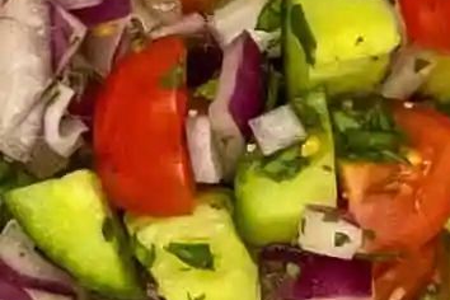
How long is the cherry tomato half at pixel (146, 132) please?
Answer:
Roughly 0.025 meters
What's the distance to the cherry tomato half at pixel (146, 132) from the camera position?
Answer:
Roughly 0.399 meters
